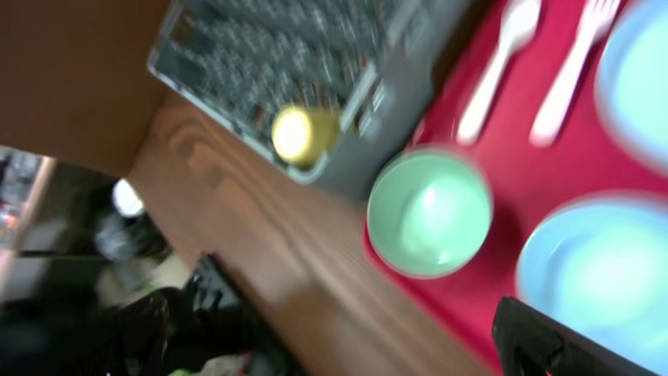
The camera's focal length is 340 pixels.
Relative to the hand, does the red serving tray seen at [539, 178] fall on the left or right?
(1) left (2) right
2
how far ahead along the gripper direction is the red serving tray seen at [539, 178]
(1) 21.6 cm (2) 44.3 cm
1
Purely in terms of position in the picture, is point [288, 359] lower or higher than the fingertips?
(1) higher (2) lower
2
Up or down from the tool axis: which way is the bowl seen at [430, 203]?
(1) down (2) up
1
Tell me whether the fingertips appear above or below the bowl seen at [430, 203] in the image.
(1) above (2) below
2
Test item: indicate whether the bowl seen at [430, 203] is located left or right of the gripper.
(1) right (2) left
1
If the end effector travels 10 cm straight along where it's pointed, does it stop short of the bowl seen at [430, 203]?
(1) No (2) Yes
2
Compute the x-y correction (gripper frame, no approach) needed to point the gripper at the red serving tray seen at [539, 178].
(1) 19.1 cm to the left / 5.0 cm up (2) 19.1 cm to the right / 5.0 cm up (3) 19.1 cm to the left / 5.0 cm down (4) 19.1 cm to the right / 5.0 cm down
4
